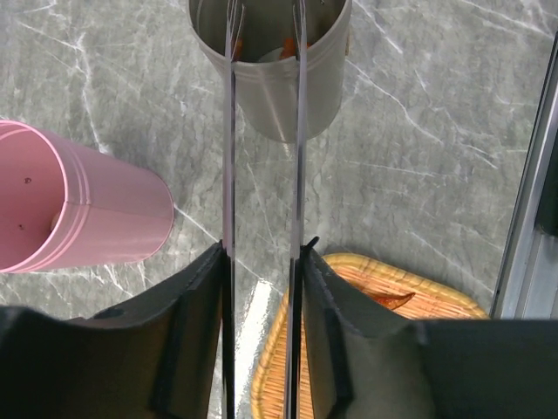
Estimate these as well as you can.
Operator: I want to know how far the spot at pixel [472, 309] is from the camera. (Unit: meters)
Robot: That's 0.296 m.
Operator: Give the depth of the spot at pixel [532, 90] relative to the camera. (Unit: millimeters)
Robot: Roughly 330 mm from the viewpoint.
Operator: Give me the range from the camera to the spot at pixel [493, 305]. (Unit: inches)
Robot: Maybe 12.5 in.
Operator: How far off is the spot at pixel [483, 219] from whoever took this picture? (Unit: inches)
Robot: Approximately 12.8 in.
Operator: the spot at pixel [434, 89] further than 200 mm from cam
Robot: Yep
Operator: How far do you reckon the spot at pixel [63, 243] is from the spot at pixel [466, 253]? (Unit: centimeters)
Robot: About 33.9 cm apart.
